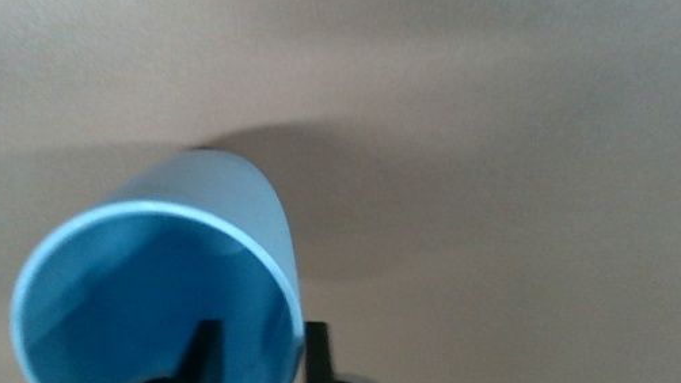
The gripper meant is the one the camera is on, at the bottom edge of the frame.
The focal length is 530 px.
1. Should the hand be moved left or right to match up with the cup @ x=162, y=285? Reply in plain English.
For the cup @ x=162, y=285, it's left.
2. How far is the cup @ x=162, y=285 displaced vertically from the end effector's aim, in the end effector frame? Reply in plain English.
Estimate: 1.4 cm up.
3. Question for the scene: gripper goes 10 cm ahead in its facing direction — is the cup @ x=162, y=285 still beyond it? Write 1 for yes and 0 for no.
0
